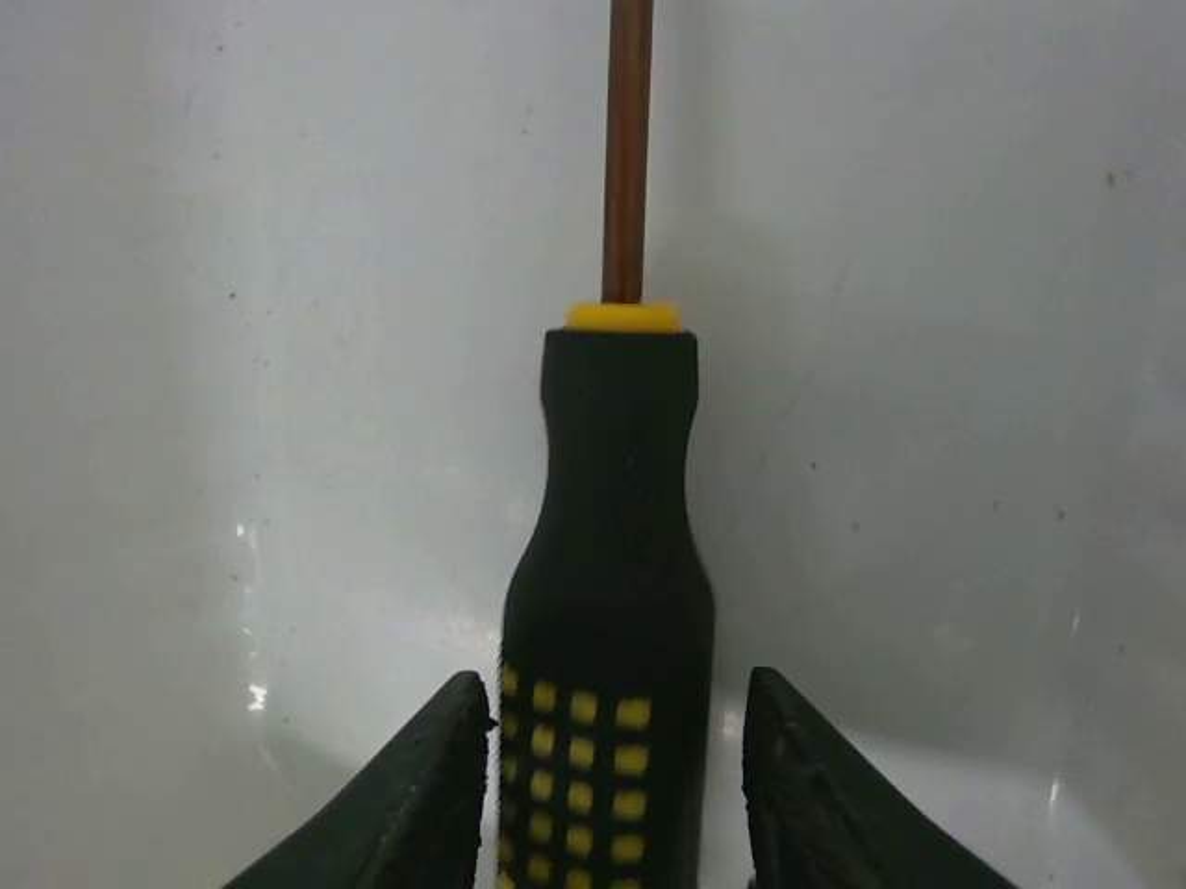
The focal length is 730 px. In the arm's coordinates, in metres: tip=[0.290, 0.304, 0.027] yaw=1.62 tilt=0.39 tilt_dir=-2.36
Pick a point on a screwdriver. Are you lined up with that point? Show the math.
Screwdriver: pixel (610, 593)
Spot straight below the gripper: (615, 710)
Error right in the image ≈ 0.002 m
Error up in the image ≈ 0.020 m
Image right, in the arm's axes = (cos(yaw), sin(yaw)) = (cos(1.62), sin(1.62)) = (-0.049, 0.999)
Image up, in the arm's axes = (-sin(yaw), cos(yaw)) = (-0.999, -0.049)
Move = error right · image right + error up · image up = 0.002 · (-0.049, 0.999) + 0.020 · (-0.999, -0.049) = (-0.020, 0.001) m
Goal = tip + move = (0.290, 0.304) + (-0.020, 0.001) = (0.270, 0.305) m
Distance to move = √((-0.020)² + 0.001²) = 0.02002 m
Lined up (within 0.02 m)? 0.02002 ≥ 0.02, so no
